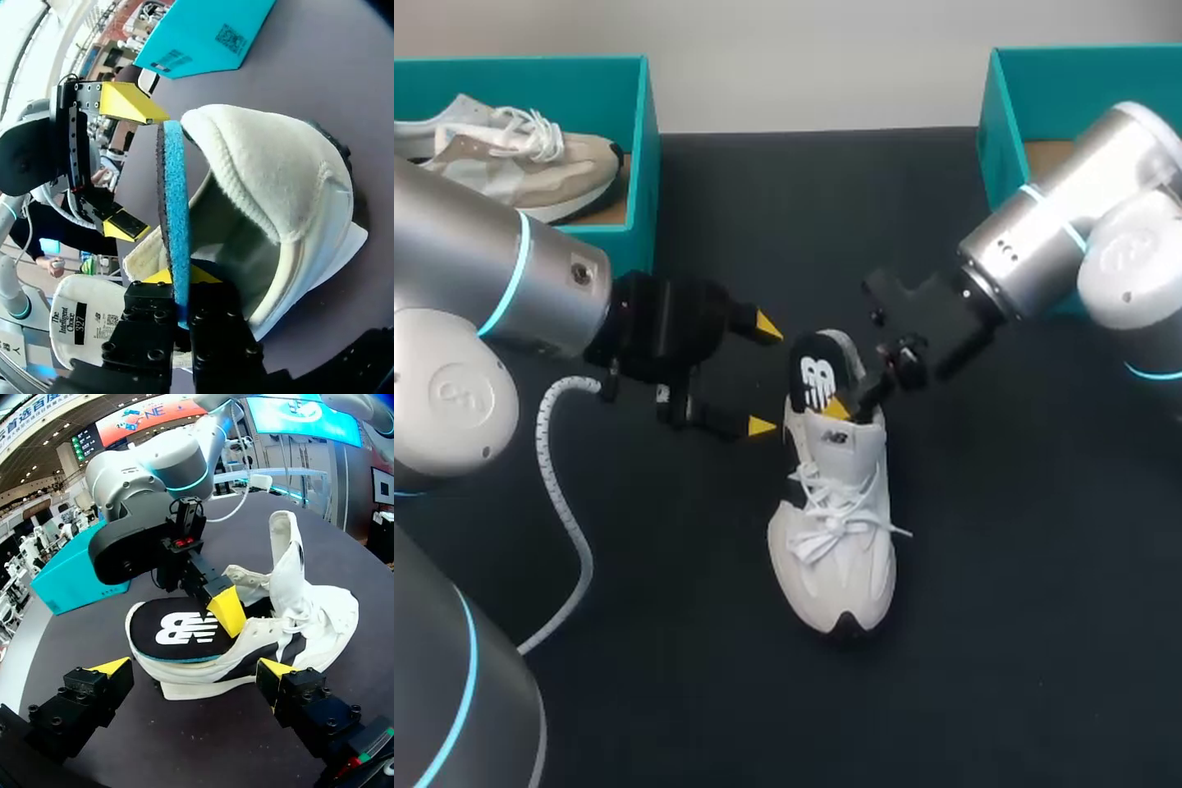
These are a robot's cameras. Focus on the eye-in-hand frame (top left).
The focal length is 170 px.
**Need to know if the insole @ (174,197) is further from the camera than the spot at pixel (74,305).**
No.

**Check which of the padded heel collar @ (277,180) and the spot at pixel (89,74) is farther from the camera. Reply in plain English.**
Measured from the camera, the farther of the padded heel collar @ (277,180) and the spot at pixel (89,74) is the spot at pixel (89,74).

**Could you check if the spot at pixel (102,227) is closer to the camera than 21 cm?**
Yes.

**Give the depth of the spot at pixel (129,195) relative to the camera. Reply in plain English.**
The spot at pixel (129,195) appears at a camera distance of 58.1 cm.

